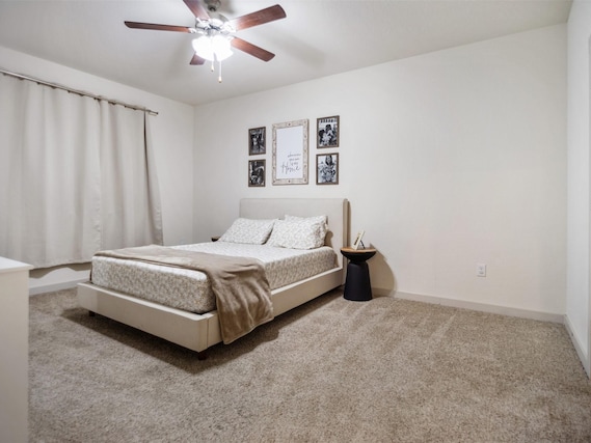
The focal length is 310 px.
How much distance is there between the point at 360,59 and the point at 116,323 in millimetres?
3443

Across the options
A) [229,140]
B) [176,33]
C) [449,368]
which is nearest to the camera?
[449,368]

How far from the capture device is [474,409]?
146cm

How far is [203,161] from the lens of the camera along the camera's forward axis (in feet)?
16.3

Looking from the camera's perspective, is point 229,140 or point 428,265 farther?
point 229,140

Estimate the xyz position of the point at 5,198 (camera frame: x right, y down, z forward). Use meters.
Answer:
(-2.89, -0.23, 3.20)

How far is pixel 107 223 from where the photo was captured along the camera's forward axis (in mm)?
3962

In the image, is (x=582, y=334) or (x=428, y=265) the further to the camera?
(x=428, y=265)

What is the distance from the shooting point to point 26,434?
44.4 inches

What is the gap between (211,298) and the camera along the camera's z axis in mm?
2067

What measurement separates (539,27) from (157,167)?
15.3ft

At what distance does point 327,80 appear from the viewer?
12.2 feet

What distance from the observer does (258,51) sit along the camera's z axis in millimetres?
2595

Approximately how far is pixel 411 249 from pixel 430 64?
1.90 metres

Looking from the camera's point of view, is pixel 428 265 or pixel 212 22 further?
pixel 428 265

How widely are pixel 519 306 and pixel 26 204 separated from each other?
4.96 metres

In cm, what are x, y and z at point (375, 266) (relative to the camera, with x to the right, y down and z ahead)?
(91, 51, 345)

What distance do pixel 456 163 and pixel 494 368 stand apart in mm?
1899

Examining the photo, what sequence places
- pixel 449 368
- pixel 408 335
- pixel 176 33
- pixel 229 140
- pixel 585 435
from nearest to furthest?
pixel 585 435, pixel 449 368, pixel 408 335, pixel 176 33, pixel 229 140

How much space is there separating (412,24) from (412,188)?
1485 millimetres

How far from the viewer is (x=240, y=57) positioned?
10.8ft

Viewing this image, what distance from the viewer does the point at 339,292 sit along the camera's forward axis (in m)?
3.56

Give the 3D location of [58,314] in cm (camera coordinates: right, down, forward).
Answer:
(-209, 83, 281)
